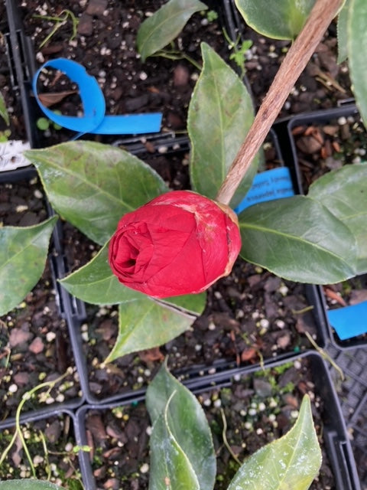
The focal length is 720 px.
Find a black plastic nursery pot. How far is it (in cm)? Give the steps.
Location: (215, 321)
Opposite edges: (71, 325), (316, 293)
Size in pixels = √((316 − 71)² + (325 − 293)²) = 247 px
True size ≈ 10.1 cm
Distance = focal length × true size / size in pixels = 720 × 10.1 / 247 = 29.4 cm
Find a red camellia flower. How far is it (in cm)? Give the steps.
Location: (174, 244)
Opposite edges: (110, 261), (237, 229)
Size in pixels = √((237 − 110)² + (261 − 229)²) = 131 px
True size ≈ 3.7 cm
Distance = focal length × true size / size in pixels = 720 × 3.7 / 131 = 20.3 cm
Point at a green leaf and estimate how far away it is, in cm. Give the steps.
Location: (218, 125)
Opposite edges: (207, 44), (215, 196)
Size in pixels = √((215 − 207)² + (196 − 44)²) = 152 px
True size ≈ 5.3 cm
Distance = focal length × true size / size in pixels = 720 × 5.3 / 152 = 25.1 cm
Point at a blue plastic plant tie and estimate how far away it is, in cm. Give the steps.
Location: (95, 106)
Opposite edges: (35, 73), (157, 132)
Size in pixels = √((157 − 35)² + (132 − 73)²) = 136 px
True size ≈ 5.4 cm
Distance = focal length × true size / size in pixels = 720 × 5.4 / 136 = 28.6 cm
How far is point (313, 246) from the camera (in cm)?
23.1
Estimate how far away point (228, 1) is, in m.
0.30
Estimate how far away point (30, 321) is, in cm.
29.2
